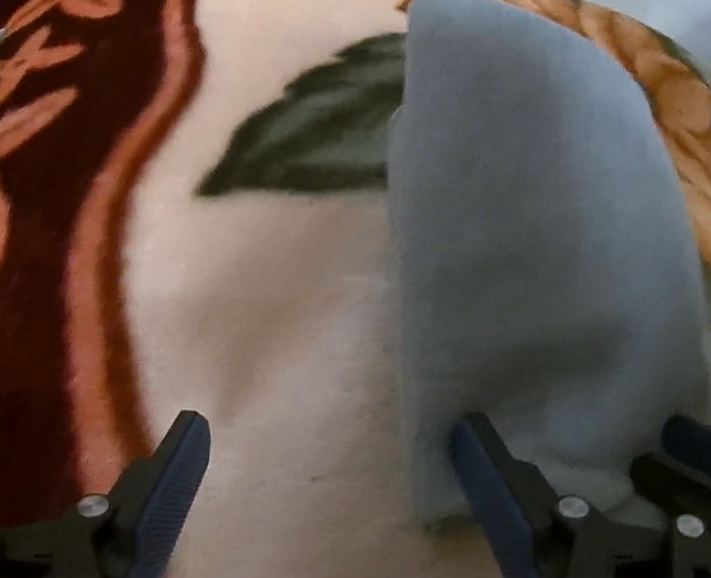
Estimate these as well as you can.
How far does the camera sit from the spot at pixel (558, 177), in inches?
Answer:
5 in.
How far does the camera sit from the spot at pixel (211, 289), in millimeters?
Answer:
158 mm.
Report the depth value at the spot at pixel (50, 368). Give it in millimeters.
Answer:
128 mm.
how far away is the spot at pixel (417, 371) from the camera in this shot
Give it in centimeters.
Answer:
12 cm.
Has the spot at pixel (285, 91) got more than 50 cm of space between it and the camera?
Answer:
No.
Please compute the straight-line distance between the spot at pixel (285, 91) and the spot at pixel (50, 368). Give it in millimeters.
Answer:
196 mm.
